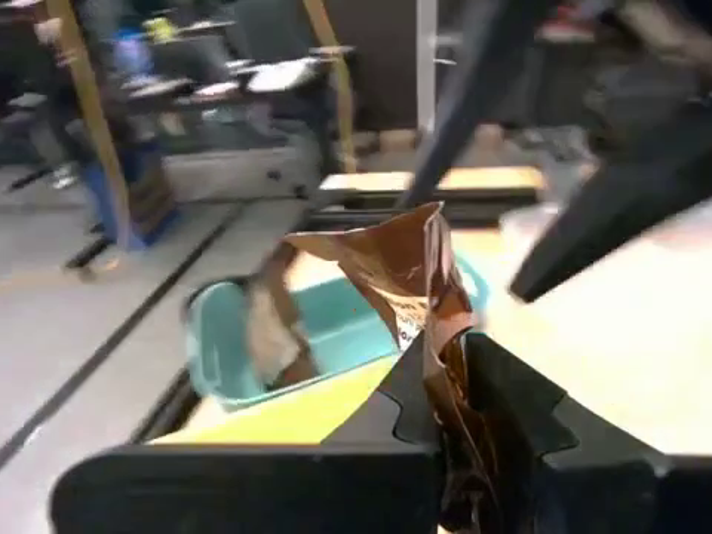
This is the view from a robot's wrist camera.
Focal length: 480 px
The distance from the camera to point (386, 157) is 3.09 m.
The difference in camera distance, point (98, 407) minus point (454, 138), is 1.58 m.
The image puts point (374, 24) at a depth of 2.56 m.
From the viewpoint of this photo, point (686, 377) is 0.33 m away.
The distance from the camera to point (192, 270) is 2.39 m.
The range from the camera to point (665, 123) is 0.13 m.
